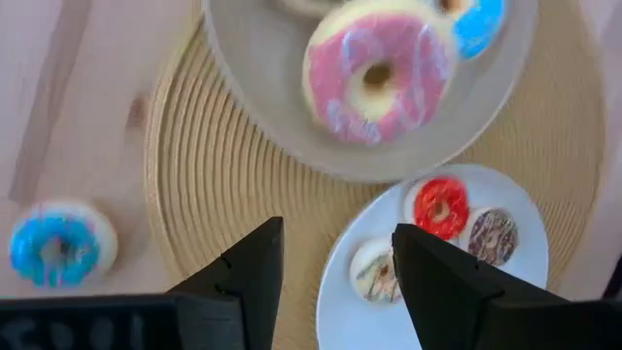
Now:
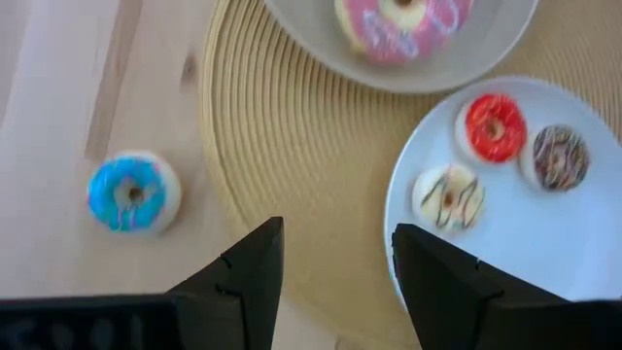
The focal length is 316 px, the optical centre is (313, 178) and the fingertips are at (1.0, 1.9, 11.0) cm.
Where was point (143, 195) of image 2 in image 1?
[74, 253]
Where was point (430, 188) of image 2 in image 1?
[367, 263]
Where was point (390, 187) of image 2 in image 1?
[331, 258]
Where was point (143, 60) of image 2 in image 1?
[82, 99]
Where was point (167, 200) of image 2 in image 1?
[101, 256]
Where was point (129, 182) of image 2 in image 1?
[58, 241]
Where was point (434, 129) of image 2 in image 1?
[383, 208]
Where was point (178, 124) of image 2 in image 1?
[118, 174]
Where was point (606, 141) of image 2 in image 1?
[535, 230]
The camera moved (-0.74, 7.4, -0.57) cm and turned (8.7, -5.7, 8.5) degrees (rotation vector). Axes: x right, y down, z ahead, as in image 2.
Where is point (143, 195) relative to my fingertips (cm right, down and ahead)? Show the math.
Match in image 1: (74, 253)
Lens distortion: small
Corrected for the turn = (74, 253) rotated by (-8.7, 5.7, -8.5) degrees = (125, 332)
Parallax in y = 332 − 195 = 137 px
Pixels from centre = 332 − 178 = 154 px
Depth = (focal length × move down − pixels from centre × move ahead) ÷ parallax = (316 × 7.4 − 154 × (-0.57)) ÷ 137 = (2338.4 − (-87.78)) ÷ 137 = 2426.18 ÷ 137 = 17.7 cm
Right of the camera = (x − centre x) × depth ÷ focal length = (143 − 313) × 17.7 ÷ 316 = -9.5 cm
Down from the camera = (y − centre y) × depth ÷ focal length = (195 − 178) × 17.7 ÷ 316 = 1.0 cm
From the fingertips = (right, down, depth) − fingertips = (-9.5, 1.0, 17.7) − (1.0, 1.9, 11.0) = (-10.5, -0.9, 6.7) cm
Between the fingers? no
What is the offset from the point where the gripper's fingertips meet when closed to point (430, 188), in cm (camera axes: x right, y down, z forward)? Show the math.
Match in image 1: (367, 263)
Lens distortion: small
Corrected for the turn = (367, 263) rotated by (-8.7, 5.7, -8.5) degrees = (421, 308)
Parallax in y = 308 − 188 = 120 px
Pixels from centre = 308 − 178 = 130 px
Depth = (focal length × move down − pixels from centre × move ahead) ÷ parallax = (316 × 7.4 − 130 × (-0.57)) ÷ 120 = (2338.4 − (-74.1)) ÷ 120 = 2412.5 ÷ 120 = 20.1 cm
Right of the camera = (x − centre x) × depth ÷ focal length = (430 − 313) × 20.1 ÷ 316 = 7.4 cm
Down from the camera = (y − centre y) × depth ÷ focal length = (188 − 178) × 20.1 ÷ 316 = 0.6 cm
From the fingertips = (right, down, depth) − fingertips = (7.4, 0.6, 20.1) − (1.0, 1.9, 11.0) = (6.4, -1.3, 9.1) cm
Between the fingers? no
